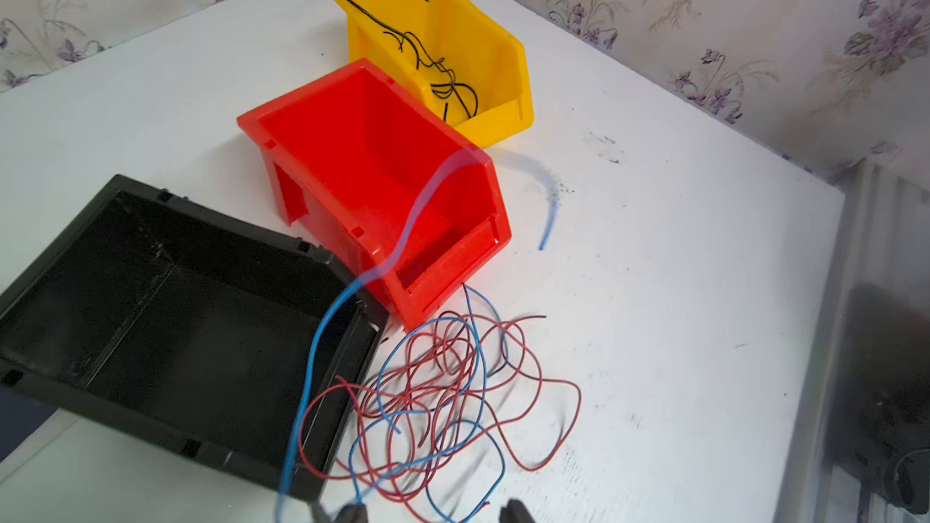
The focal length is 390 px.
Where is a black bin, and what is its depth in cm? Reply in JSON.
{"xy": [155, 310], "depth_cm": 27.7}
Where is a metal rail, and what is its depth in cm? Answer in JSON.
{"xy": [876, 377], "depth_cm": 33.9}
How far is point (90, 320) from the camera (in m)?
0.24
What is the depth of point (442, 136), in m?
0.30
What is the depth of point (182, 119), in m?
0.36
